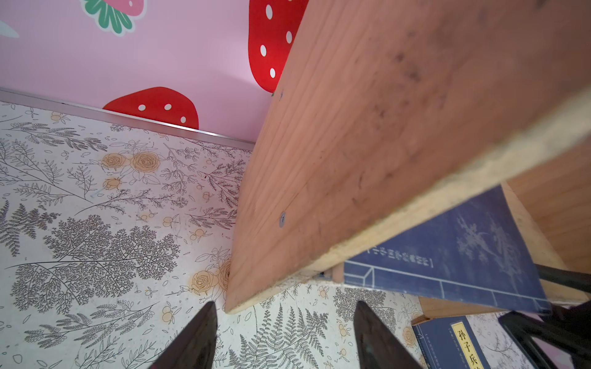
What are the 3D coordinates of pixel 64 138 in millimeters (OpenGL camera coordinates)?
(-329, 78, -306)

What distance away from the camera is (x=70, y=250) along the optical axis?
0.815 ft

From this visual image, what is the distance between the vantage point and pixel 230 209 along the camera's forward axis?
1.165ft

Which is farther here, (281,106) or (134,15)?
(134,15)

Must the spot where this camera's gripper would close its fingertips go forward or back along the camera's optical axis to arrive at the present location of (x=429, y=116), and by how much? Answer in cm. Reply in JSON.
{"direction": "back", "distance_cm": 4.2}

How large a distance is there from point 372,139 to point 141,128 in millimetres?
424

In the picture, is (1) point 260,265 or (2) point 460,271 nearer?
(2) point 460,271

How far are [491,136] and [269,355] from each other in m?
0.324

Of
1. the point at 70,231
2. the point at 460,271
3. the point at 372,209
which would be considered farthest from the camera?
the point at 70,231

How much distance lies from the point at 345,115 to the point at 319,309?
320 millimetres

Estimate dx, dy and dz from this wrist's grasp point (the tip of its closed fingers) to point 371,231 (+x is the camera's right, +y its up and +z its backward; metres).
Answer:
(0.028, 0.040, 0.028)

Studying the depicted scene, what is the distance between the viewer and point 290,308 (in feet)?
1.037

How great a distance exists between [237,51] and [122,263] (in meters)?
0.325

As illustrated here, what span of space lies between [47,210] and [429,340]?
2.026 feet

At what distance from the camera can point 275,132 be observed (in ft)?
0.656

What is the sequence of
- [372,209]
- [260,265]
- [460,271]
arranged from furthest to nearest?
[260,265]
[460,271]
[372,209]

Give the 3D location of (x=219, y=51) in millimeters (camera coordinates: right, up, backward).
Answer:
(-104, 207, -320)

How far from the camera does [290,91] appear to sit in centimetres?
17.9

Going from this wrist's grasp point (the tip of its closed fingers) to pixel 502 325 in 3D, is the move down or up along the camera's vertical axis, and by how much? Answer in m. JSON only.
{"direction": "down", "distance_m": 0.038}

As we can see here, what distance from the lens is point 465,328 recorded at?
16.19 inches

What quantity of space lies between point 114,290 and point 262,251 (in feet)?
0.697

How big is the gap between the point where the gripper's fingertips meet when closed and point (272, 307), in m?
0.239

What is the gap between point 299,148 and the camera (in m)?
0.134

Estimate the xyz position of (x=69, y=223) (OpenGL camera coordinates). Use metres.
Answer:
(-0.274, -0.034, -0.260)

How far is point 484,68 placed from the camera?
0.141 feet

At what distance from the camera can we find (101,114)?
1.148ft

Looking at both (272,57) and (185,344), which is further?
(272,57)
